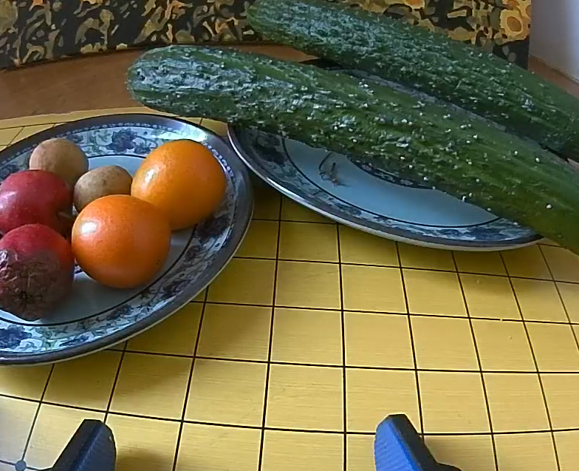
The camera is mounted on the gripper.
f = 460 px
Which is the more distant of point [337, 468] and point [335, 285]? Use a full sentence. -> Between point [337, 468] and point [335, 285], the object deeper in the scene is point [335, 285].
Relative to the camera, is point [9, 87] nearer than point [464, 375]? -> no
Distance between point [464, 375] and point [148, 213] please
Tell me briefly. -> Straight-line distance, point [464, 375] to point [148, 213]: 4.5 in.
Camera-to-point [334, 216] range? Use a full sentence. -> The image puts point [334, 216] at a depth of 6.2 in.
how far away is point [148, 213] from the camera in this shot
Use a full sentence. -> Point [148, 213] sits 5.5 in from the camera.
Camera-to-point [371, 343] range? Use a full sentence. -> As far as I can tell, point [371, 343] is 5.6 in from the camera.
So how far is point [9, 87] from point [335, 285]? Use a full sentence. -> Measured point to point, point [9, 87] and point [335, 285] are 12.8 in apart.
